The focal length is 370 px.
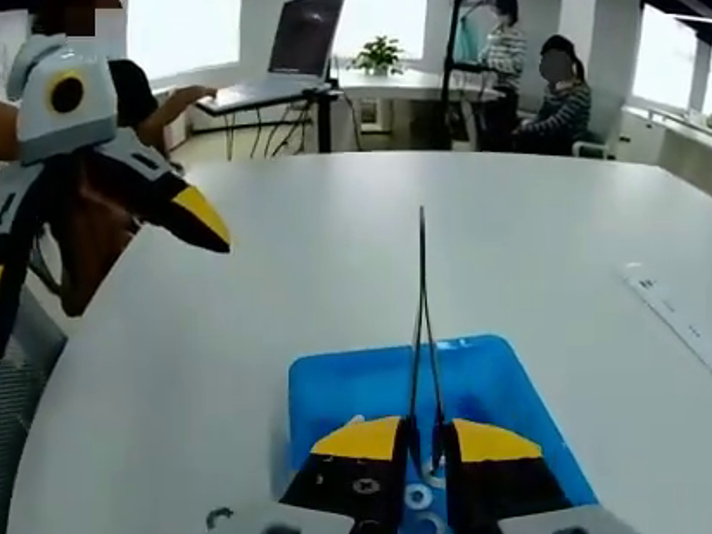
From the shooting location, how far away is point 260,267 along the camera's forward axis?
0.36 m

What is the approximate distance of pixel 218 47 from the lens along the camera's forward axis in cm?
354.8

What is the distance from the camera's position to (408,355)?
194mm

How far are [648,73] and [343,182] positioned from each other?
501.2 centimetres

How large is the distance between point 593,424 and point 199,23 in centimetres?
478.9

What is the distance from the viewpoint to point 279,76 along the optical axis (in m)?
0.85

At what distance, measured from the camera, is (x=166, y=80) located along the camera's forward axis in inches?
142.72

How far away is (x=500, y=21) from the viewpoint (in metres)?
1.46

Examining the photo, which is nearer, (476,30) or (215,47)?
(476,30)

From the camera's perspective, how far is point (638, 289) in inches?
11.76

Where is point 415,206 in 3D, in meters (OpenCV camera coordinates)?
(0.078, -0.080, 0.474)

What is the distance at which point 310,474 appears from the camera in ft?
0.25

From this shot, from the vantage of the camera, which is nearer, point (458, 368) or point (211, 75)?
point (458, 368)

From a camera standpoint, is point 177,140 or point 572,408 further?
point 177,140

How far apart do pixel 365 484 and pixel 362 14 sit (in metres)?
4.36

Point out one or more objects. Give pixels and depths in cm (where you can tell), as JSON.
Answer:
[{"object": "container", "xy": [360, 387], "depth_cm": 19.8}, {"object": "tweezers", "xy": [424, 303]}]

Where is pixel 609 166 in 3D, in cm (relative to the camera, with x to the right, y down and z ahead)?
(59.0, -24.1, 69.0)

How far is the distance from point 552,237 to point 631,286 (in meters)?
0.12
